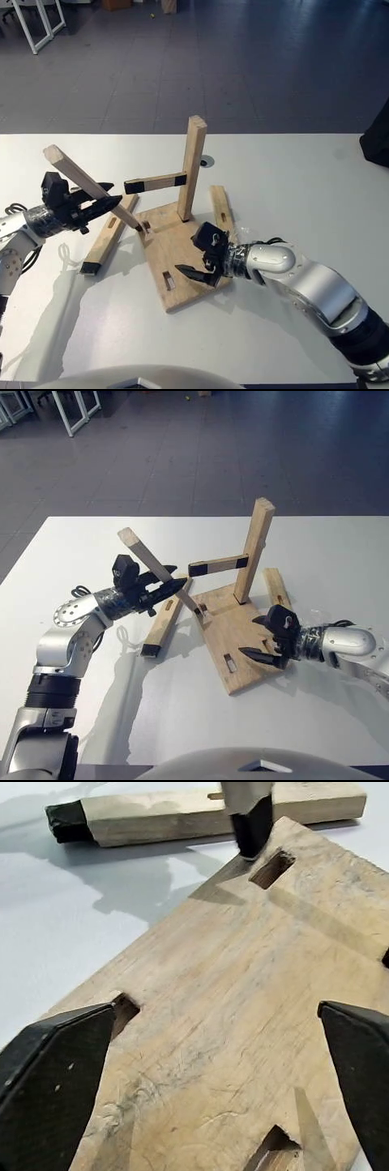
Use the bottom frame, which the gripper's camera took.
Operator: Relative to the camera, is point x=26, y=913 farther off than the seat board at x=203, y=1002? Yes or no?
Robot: Yes.
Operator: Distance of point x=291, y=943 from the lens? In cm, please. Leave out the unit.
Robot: 15.1
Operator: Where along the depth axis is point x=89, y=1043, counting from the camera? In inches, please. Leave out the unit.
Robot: 3.4
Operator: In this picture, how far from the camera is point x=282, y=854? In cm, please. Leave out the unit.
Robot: 18.7
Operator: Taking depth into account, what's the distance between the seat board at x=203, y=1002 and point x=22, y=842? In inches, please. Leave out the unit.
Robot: 7.9
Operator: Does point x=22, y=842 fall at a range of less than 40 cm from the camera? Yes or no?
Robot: Yes.
